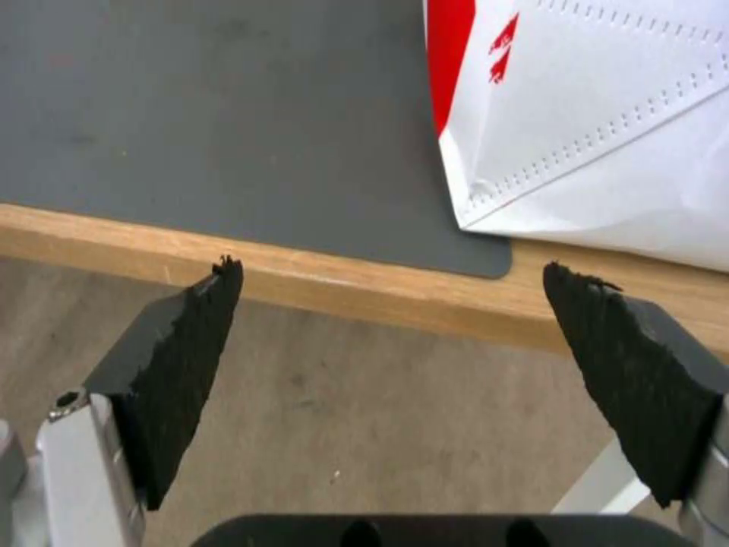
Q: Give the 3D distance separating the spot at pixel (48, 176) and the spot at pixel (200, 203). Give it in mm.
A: 101 millimeters or so.
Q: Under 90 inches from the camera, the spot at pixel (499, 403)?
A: yes
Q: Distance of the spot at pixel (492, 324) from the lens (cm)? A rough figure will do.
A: About 21 centimeters from the camera.
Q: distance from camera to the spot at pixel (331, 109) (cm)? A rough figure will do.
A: Estimated at 31 centimeters.
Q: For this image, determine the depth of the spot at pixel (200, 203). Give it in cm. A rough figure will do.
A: 24 centimeters from the camera.
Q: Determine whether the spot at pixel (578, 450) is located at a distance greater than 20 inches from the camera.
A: yes
